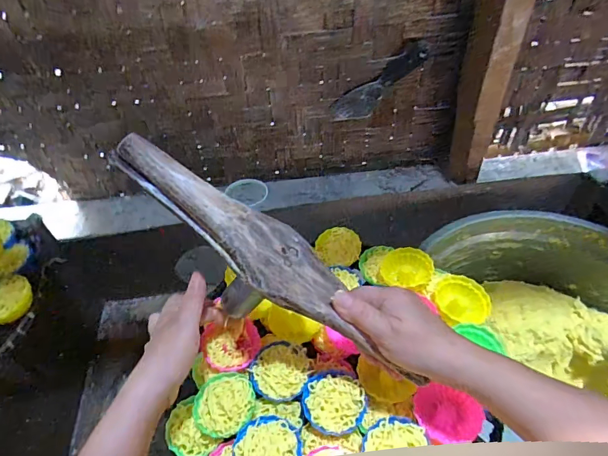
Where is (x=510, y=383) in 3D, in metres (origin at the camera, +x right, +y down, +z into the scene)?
(0.152, 0.114, 0.303)

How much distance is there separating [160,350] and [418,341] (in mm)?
212

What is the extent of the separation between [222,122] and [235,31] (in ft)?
0.556

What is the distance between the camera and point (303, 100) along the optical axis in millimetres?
723

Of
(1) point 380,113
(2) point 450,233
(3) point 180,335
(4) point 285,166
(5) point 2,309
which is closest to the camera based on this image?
(3) point 180,335

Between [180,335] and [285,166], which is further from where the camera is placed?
[285,166]

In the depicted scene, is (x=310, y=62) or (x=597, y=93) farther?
(x=597, y=93)

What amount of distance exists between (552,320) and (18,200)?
104.8cm

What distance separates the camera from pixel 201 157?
0.805 m

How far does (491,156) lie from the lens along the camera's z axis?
873mm

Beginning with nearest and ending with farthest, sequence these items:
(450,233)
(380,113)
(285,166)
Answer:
(450,233)
(380,113)
(285,166)

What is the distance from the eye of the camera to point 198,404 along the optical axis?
16.07 inches

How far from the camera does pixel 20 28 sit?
601 millimetres

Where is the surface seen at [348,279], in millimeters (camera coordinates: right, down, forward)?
(56, 65, 516)

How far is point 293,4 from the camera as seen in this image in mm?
599

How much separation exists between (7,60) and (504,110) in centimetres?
86.0

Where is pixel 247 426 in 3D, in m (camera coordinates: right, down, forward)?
(-0.053, 0.186, 0.387)

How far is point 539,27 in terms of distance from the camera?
0.676m

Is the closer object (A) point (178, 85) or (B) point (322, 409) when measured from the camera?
(B) point (322, 409)

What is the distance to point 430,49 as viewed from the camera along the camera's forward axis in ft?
2.183

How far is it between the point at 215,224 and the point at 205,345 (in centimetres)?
17.9

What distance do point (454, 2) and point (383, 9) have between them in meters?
0.105

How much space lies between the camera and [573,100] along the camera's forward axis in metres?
0.805
